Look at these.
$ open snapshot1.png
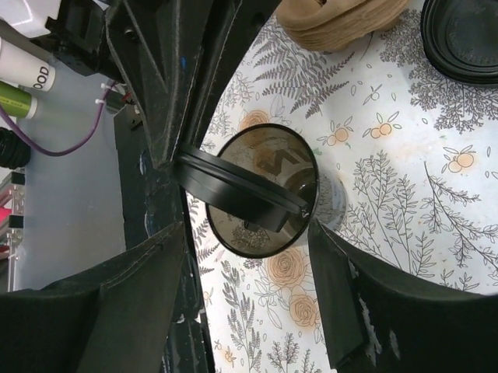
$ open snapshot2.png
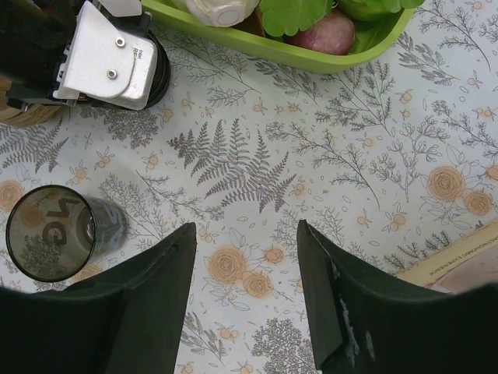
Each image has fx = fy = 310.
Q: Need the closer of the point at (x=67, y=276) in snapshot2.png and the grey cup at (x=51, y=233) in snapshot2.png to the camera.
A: the point at (x=67, y=276) in snapshot2.png
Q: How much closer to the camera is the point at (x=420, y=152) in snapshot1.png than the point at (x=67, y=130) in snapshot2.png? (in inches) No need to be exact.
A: 6 inches
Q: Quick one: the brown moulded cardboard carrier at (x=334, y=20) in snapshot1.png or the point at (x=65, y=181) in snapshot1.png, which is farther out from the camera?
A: the point at (x=65, y=181) in snapshot1.png
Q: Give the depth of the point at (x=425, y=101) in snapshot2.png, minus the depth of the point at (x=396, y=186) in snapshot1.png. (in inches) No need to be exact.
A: 4 inches
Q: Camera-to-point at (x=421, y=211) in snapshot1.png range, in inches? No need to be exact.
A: 9 inches
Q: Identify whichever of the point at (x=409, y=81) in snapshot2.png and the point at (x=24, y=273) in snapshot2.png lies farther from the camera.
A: the point at (x=409, y=81) in snapshot2.png
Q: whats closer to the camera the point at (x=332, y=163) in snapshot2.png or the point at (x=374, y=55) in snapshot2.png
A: the point at (x=374, y=55) in snapshot2.png
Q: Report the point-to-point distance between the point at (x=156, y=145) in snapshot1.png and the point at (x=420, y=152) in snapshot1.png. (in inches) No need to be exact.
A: 8 inches
